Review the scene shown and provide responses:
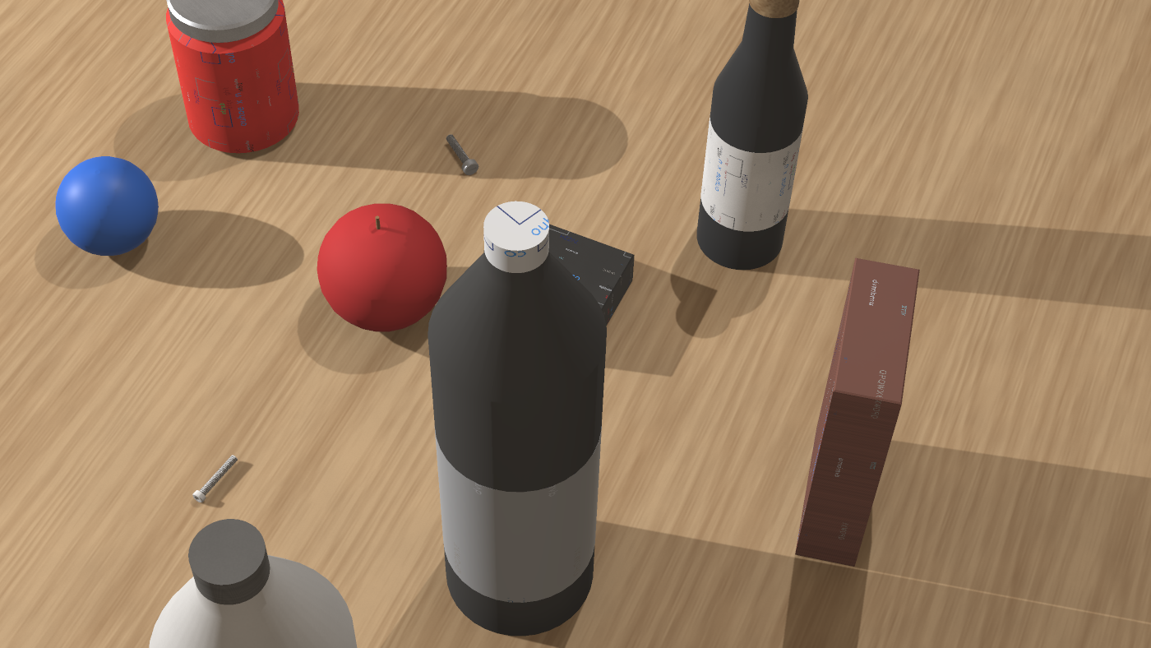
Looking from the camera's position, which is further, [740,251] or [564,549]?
[740,251]

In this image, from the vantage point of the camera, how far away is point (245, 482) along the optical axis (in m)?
1.07

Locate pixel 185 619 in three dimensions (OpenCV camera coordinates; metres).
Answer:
(-0.159, 0.121, 0.708)

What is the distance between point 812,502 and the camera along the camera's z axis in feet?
3.27

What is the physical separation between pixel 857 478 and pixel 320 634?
0.36 metres

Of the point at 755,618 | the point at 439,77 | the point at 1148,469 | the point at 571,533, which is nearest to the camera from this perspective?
the point at 571,533

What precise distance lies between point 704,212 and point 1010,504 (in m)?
0.28

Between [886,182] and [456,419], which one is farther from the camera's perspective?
[886,182]

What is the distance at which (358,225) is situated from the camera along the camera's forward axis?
1101 mm

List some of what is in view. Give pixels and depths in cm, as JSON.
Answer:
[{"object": "box", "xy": [858, 410], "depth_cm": 92.1}, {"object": "bolt", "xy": [467, 163], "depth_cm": 122.5}]

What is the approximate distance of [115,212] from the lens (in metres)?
1.13

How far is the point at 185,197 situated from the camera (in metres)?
1.21

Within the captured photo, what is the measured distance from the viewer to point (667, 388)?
3.677 ft

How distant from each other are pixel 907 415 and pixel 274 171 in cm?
47.4

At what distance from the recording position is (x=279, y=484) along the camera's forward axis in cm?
106.9

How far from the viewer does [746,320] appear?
3.796 ft

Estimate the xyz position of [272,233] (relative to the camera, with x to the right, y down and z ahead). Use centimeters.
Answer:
(-20.9, -6.3, 119.6)

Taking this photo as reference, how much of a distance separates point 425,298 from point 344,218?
2.91 inches
